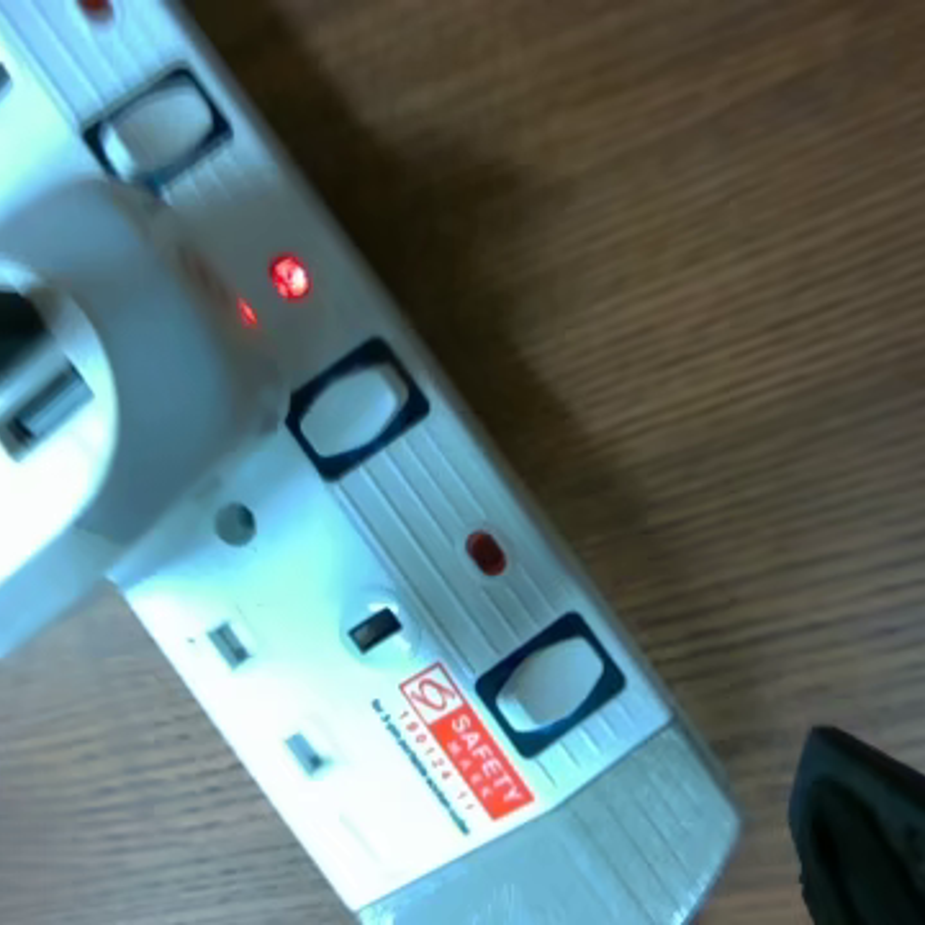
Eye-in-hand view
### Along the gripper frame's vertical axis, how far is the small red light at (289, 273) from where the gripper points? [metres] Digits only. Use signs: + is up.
0.042

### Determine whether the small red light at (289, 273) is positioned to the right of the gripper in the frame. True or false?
false

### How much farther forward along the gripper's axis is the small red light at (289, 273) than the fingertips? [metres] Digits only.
0.064

